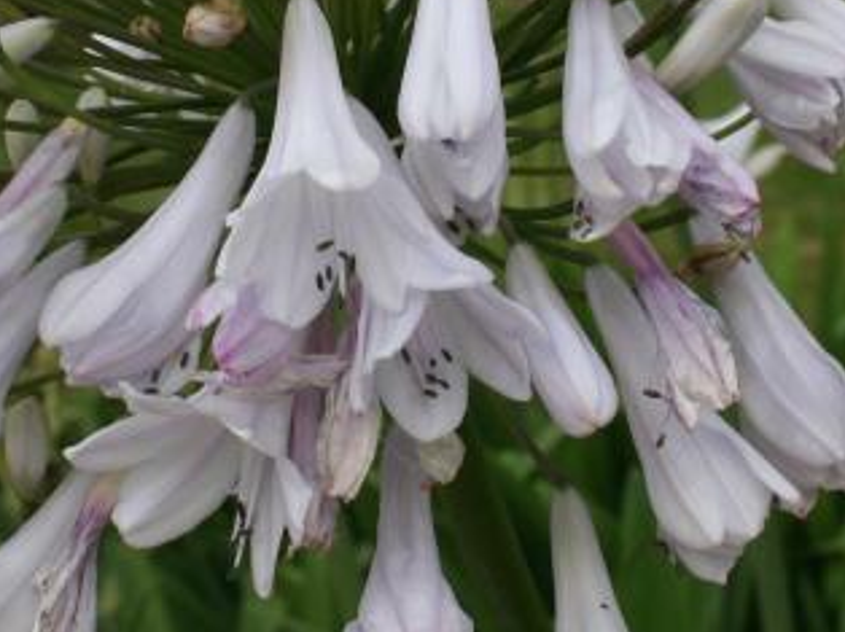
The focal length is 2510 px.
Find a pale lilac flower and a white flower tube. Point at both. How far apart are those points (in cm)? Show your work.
Pale lilac flower: pixel (456, 73), depth ~ 32.0 cm
White flower tube: pixel (679, 455), depth ~ 33.6 cm
Gap across the image ~ 5.9 cm
Depth gap = 33.6 - 32.0 = 1.6 cm
Distance = sqrt(gap across the image**2 + depth gap**2) = sqrt(5.9**2 + 1.6**2) = 6.1 cm
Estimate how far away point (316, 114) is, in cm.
32.8
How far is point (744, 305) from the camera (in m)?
0.350
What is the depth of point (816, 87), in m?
0.332
